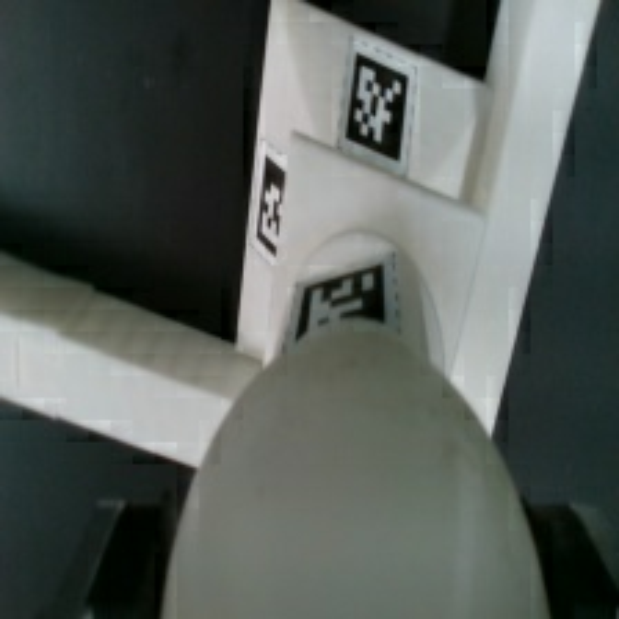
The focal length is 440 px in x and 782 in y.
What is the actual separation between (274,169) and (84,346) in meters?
0.084

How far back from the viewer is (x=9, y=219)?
7.47 inches

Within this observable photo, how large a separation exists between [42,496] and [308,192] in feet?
0.592

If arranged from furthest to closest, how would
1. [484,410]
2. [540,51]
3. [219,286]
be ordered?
[219,286]
[484,410]
[540,51]

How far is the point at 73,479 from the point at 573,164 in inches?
9.62

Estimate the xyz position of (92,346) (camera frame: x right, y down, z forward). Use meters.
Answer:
(-0.087, 0.009, 0.171)

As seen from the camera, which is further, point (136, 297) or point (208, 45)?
point (136, 297)

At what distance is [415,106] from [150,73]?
0.106 m

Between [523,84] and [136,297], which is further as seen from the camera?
[136,297]

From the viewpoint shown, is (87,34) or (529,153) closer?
(529,153)

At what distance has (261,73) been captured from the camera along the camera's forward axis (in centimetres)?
17.7

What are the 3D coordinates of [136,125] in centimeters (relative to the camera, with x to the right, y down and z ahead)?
(-7.3, -4.2, 18.1)

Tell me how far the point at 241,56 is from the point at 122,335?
0.266ft

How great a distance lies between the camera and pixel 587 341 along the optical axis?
200 millimetres

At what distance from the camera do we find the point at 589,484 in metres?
0.215

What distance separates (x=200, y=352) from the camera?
19.0 centimetres

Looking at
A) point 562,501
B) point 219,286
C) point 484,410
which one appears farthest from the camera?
point 562,501

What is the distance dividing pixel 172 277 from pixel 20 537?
4.67 inches

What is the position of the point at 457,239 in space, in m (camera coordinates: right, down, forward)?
(0.041, -0.010, 0.124)

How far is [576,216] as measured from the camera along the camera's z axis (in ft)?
0.617

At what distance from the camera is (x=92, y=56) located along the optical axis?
0.578 feet

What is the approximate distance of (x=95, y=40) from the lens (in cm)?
17.5

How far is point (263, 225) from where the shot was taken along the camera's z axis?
6.97 inches
